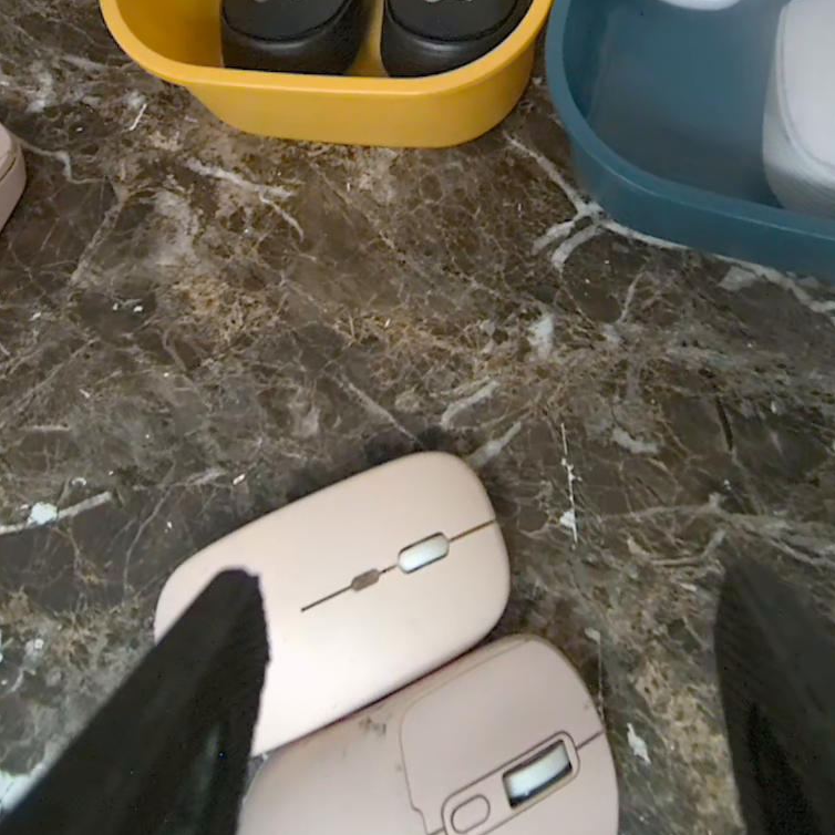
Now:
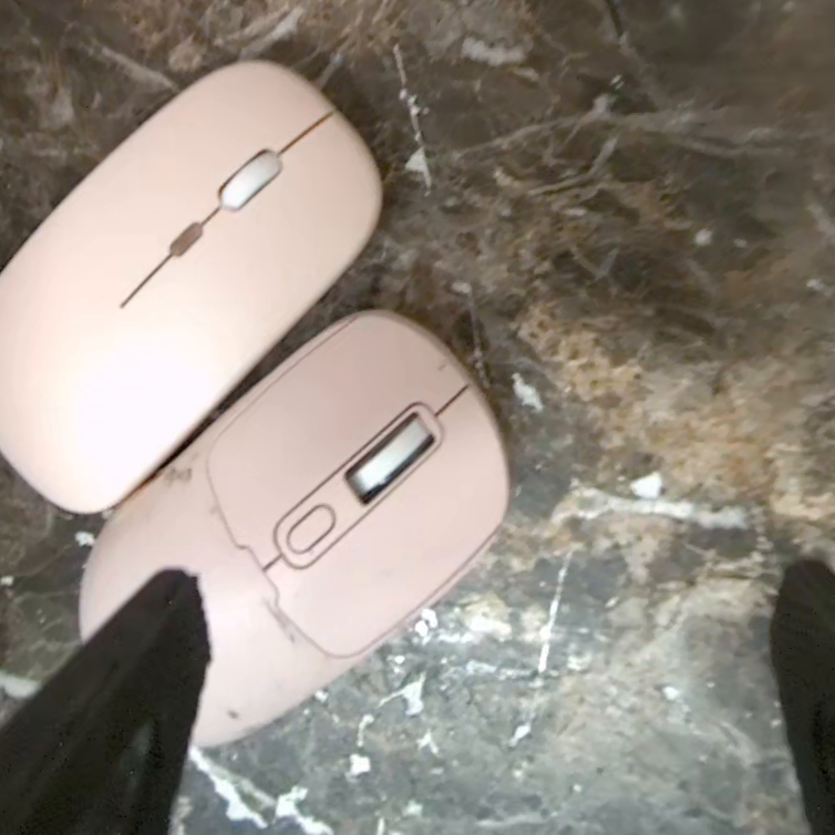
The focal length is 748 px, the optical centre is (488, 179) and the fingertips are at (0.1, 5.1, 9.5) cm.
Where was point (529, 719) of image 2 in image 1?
out of view
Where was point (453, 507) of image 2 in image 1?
[576, 834]
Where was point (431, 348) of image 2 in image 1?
[574, 684]
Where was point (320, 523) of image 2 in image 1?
[478, 811]
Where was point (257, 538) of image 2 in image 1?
[428, 806]
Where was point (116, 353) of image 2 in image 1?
[294, 645]
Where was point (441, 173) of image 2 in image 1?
[586, 531]
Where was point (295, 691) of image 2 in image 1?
out of view
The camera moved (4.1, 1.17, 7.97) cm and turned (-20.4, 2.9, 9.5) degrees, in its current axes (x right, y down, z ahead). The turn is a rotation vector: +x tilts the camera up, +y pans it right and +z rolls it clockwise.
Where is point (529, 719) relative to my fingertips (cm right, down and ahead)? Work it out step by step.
In image 1: out of view, so can't triangulate
Estimated depth ≈ 18.1 cm
Right of the camera ≈ 1.0 cm
Down from the camera ≈ 12.2 cm
From the fingertips = (right, down, depth) - fingertips = (1.0, 12.2, 18.1) - (0.1, 5.1, 9.5) = (0.9, 7.1, 8.6) cm
Between the fingers? no
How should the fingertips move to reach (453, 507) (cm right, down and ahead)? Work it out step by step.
In image 1: (576, 834)
Lens distortion: small
With the camera's turn undone = (576, 834) rotated by (20.4, -2.9, -9.5) degrees = (591, 447)
Disparity in x = 591 - 453 = 138 px
Pixels from centre = 591 - 488 = 103 px
Depth = (focal length × move right - pixels from centre × move ahead) / disparity = (748 × 4.1 - 103 × 7.97) / 138 = (3066.8 - 820.91) / 138 = 2245.89 / 138 = 16.3 cm
Right of the camera ≈ -0.8 cm
Down from the camera ≈ 6.7 cm
From the fingertips = (right, down, depth) - fingertips = (-0.8, 6.7, 16.3) - (0.1, 5.1, 9.5) = (-0.9, 1.6, 6.8) cm
Between the fingers? no
